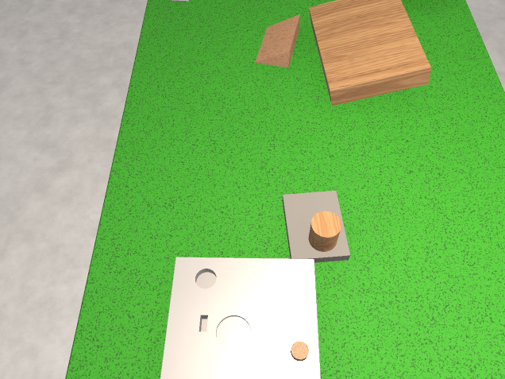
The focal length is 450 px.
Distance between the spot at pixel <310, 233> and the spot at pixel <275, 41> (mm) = 327
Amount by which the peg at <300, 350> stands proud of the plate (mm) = 7
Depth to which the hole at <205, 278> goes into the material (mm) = 9
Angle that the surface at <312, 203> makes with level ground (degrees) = 0
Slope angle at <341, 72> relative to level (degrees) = 12
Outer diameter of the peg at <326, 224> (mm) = 31
